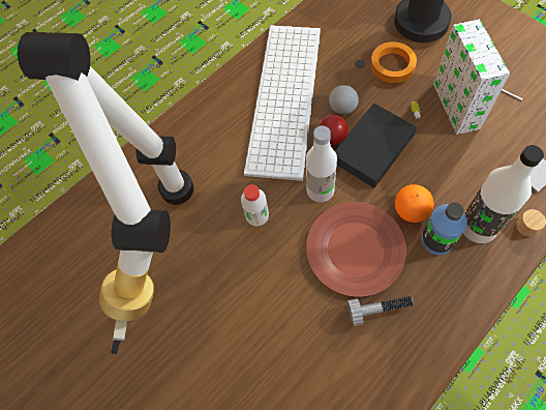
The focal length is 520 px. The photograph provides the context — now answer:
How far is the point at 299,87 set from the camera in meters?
1.212

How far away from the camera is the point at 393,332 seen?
985 mm

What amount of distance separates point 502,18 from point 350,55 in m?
0.410

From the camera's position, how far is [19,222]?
7.059 ft

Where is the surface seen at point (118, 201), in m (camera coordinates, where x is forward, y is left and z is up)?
(0.646, 0.191, 0.005)

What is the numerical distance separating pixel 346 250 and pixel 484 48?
48.8 cm

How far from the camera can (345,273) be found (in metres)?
1.034

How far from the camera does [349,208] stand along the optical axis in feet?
3.547

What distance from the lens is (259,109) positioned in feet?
3.919

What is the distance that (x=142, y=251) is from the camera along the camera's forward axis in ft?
2.223

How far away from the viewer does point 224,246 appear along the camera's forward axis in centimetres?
108.0

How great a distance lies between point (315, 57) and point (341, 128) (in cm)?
24.7

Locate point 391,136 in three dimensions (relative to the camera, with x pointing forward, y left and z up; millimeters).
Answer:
(1120, -261, 151)

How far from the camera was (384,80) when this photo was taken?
122.1cm

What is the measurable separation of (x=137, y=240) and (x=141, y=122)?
10.02 inches

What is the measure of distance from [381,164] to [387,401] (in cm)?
46.3

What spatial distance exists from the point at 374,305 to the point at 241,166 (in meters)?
0.420

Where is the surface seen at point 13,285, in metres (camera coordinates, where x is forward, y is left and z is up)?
(1.079, 0.525, -0.161)
